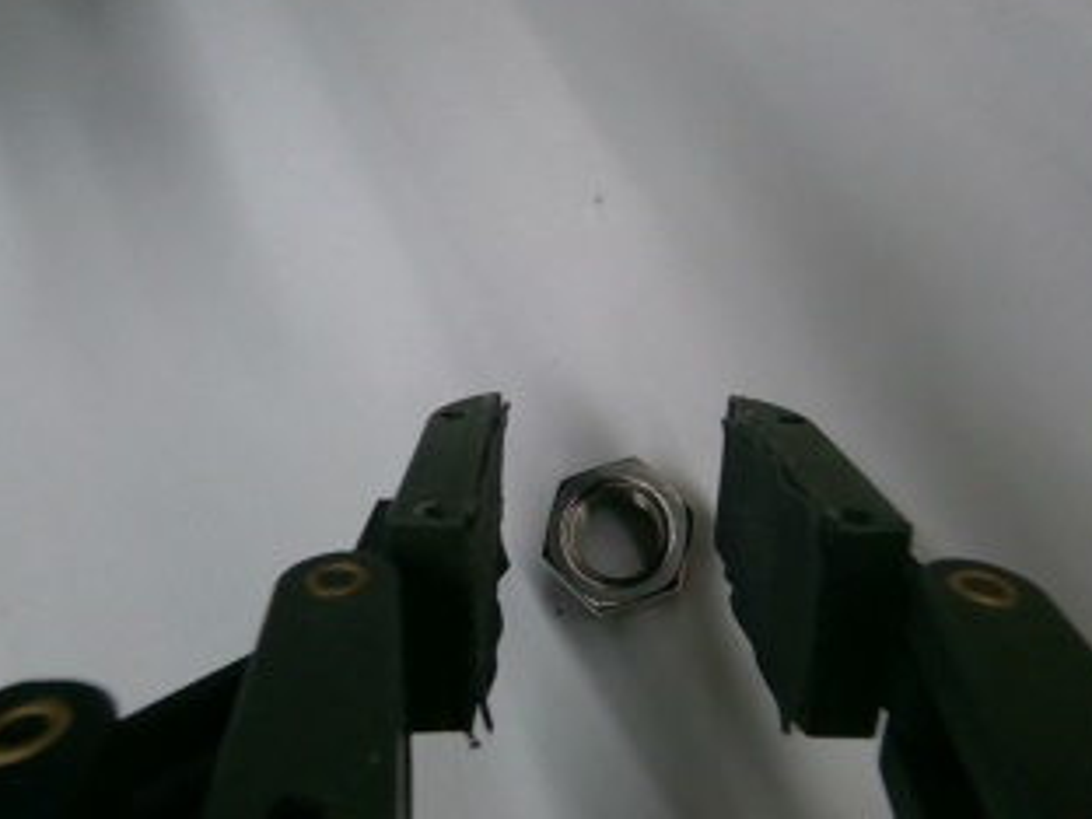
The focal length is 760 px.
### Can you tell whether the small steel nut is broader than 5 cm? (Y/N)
N.

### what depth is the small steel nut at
~11.2 cm.

